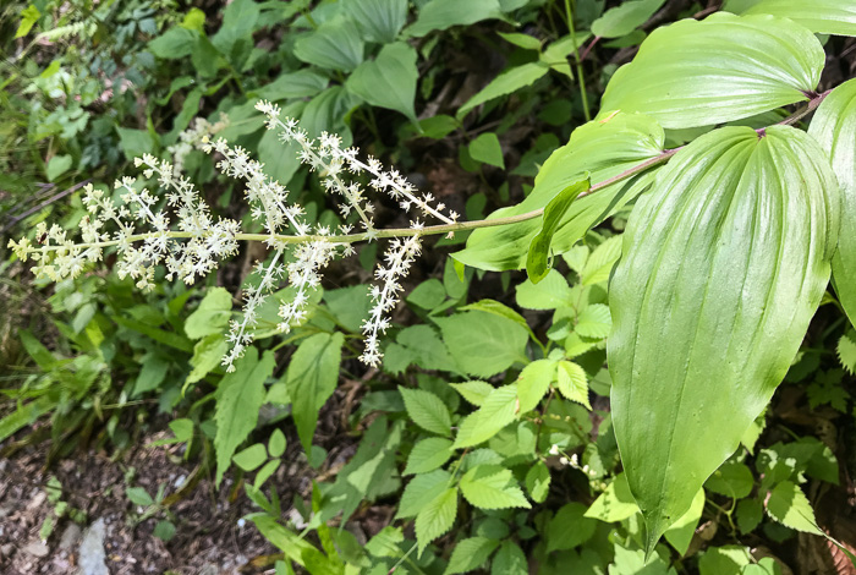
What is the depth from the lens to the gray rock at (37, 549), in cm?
73.1
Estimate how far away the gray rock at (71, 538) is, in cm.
72.9
